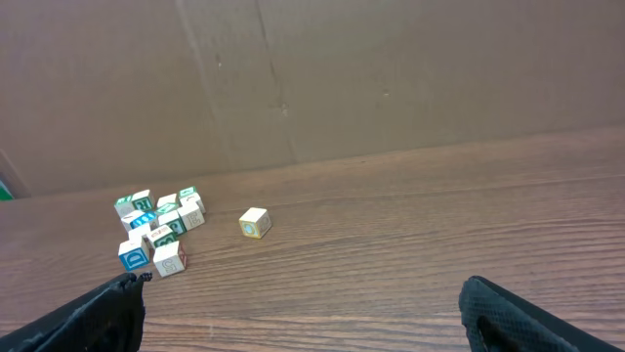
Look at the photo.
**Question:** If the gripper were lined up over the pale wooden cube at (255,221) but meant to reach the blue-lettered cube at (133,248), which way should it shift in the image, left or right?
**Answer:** Left.

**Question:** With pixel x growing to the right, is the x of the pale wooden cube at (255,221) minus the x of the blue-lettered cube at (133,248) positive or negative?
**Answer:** Positive.

